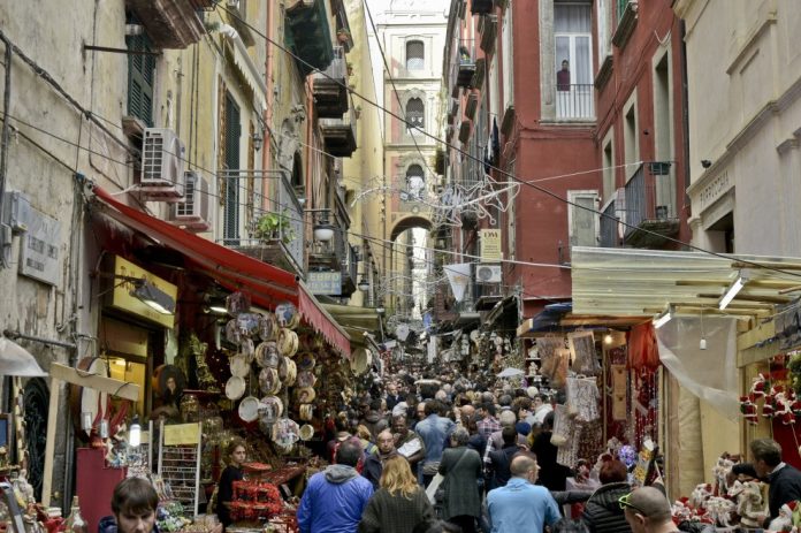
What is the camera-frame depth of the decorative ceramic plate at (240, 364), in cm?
1168.0
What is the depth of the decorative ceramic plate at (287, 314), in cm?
1196.9
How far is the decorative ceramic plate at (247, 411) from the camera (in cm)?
1185.9
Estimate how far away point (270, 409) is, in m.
11.742
